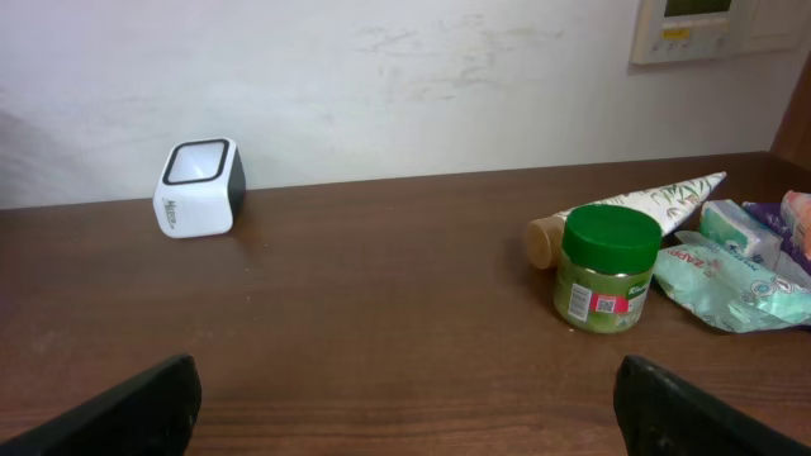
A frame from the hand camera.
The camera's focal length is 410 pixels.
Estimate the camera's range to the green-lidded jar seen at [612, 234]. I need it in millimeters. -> Around 295 mm.
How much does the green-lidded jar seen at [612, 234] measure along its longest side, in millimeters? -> I'd guess 100 mm.
